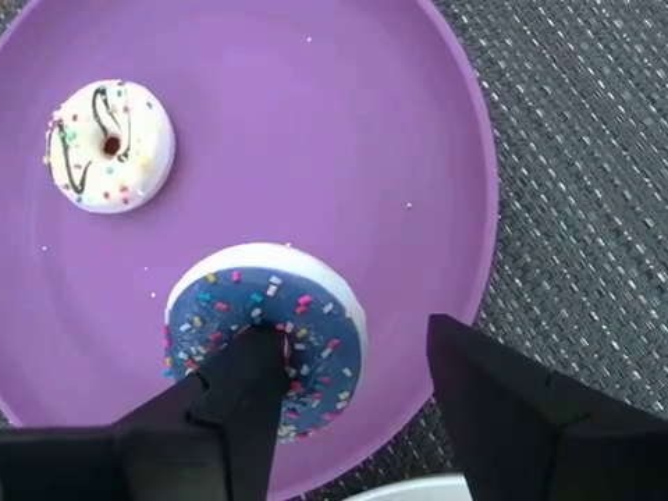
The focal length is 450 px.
Which is farther out, the blue sprinkled donut located at (285, 313) or the purple plate located at (285, 127)? Answer in JSON.
=> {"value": "purple plate"}
If I'm looking through this camera, how far away is the cream donut located at (110, 144) (centimetres)? Answer in JSON.
=> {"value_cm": 15.5}
Looking at this photo, what's the depth of pixel (91, 285) (centimetres)? Answer in JSON.
=> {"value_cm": 16.8}
